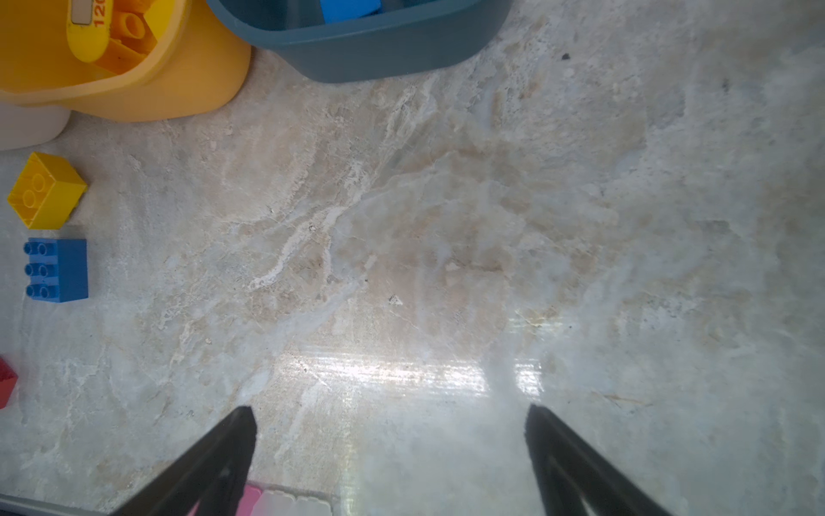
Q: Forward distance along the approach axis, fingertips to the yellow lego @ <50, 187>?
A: ~16.1 cm
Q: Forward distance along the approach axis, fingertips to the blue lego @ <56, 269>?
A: ~14.3 cm
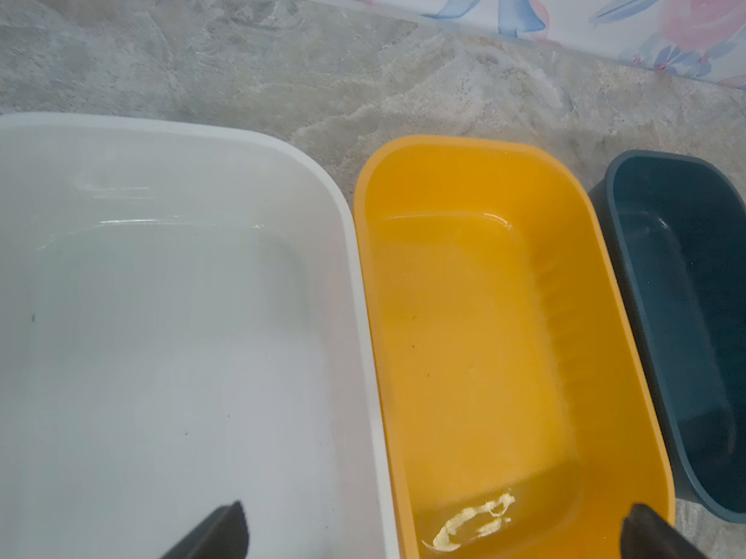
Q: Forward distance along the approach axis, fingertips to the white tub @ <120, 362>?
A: ~10.5 cm
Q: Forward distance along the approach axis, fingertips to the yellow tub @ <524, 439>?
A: ~14.1 cm
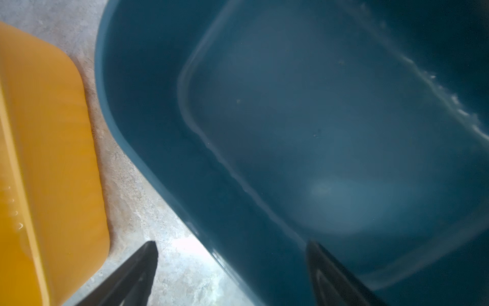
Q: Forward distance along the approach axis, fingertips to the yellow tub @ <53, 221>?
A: ~3.3 cm
